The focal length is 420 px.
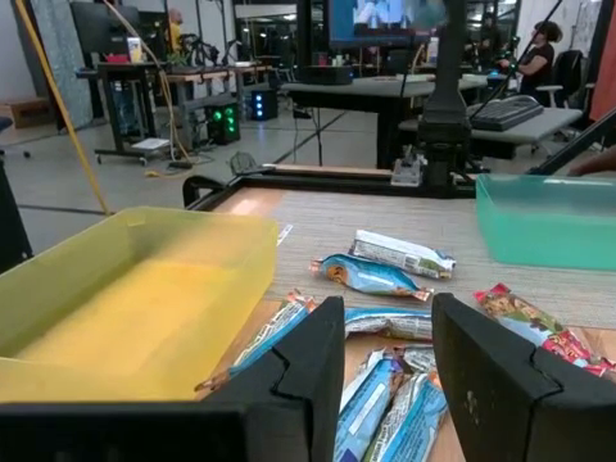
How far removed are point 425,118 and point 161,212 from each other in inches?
17.42

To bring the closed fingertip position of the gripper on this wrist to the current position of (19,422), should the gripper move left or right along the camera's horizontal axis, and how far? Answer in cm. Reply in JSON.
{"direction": "left", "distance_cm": 4.6}

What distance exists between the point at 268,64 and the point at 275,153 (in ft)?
6.580

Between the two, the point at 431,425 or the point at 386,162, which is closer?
the point at 431,425

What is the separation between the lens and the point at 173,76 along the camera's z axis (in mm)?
4031

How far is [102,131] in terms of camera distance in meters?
5.277

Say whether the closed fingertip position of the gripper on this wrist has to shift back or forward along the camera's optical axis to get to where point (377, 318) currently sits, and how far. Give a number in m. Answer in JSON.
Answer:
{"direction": "forward", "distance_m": 0.253}

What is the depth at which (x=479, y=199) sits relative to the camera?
56.9 cm

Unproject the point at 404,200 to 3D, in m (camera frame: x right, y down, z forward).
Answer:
(0.168, -0.052, 0.705)

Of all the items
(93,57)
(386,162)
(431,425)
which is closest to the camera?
(431,425)

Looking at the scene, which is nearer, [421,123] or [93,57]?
[421,123]

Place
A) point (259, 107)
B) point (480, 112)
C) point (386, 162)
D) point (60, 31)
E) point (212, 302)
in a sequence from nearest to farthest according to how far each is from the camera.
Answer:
point (212, 302)
point (480, 112)
point (386, 162)
point (60, 31)
point (259, 107)

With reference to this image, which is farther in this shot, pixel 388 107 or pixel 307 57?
pixel 307 57

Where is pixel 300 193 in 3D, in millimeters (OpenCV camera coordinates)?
(-11, -69, 762)

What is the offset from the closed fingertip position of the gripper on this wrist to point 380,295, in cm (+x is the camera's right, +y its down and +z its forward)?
(5.7, 4.9, 32.8)

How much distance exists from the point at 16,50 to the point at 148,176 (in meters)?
3.391

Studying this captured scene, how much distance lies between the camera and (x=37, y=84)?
19.113 feet

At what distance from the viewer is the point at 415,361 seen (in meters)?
0.312

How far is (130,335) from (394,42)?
50.21 inches

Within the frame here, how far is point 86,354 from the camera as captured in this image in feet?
1.204

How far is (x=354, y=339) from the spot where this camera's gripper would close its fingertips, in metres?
0.270

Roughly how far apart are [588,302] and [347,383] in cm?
28.1

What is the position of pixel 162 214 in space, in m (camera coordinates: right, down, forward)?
(-0.166, -0.018, 0.494)

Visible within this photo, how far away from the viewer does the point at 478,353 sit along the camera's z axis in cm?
7.4

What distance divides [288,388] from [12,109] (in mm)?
6634

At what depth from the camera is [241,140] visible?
4929mm

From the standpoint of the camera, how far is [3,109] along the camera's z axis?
5327mm
